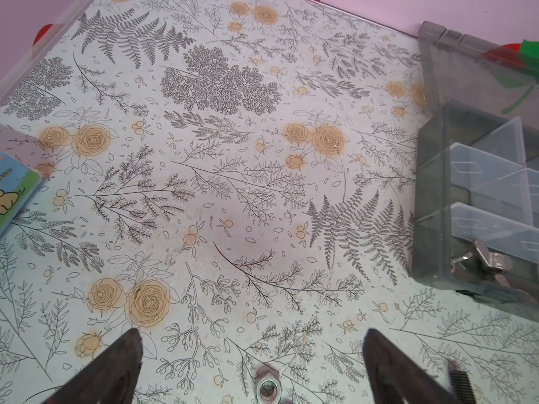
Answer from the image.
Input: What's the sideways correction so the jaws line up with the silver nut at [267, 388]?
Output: Right by 14 millimetres.
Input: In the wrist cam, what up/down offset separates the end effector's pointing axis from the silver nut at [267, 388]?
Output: Down by 133 millimetres.
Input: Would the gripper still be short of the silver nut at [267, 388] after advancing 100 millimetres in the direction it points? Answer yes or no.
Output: No.
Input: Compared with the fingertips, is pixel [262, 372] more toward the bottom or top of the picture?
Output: Bottom.
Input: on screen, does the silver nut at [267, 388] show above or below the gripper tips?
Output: Below.
